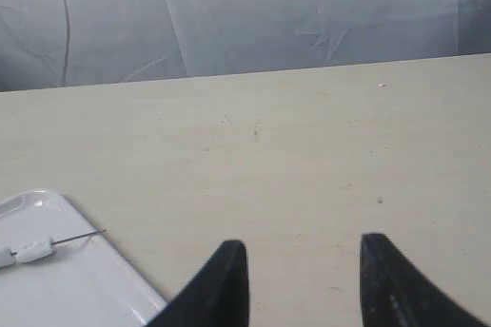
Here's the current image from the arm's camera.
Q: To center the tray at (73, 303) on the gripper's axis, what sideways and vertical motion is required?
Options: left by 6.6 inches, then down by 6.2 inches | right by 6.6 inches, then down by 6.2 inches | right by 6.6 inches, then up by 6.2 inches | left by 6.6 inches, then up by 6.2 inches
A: left by 6.6 inches, then down by 6.2 inches
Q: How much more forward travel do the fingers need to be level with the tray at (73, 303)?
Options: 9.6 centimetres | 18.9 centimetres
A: 18.9 centimetres
